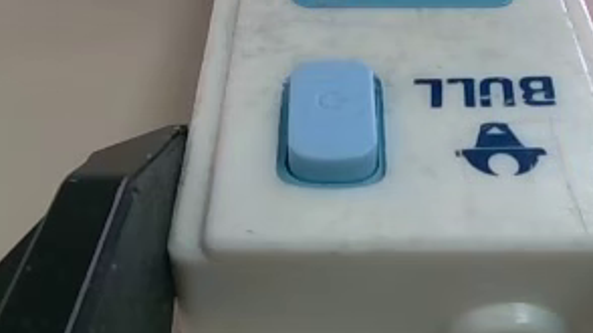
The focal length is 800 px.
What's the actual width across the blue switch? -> From the image, the width of the blue switch is estimated at 0.012 meters.
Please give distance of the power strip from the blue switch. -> A string stretched from the power strip to the blue switch would measure 0.021 meters.
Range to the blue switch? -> The camera sees the blue switch at a depth of 0.096 meters.
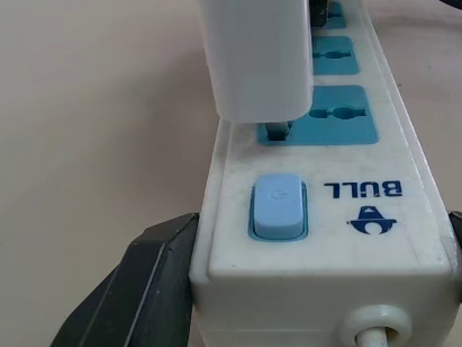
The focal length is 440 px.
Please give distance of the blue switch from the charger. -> A string stretched from the blue switch to the charger would measure 0.038 meters.
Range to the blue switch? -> The camera sees the blue switch at a depth of 0.099 meters.
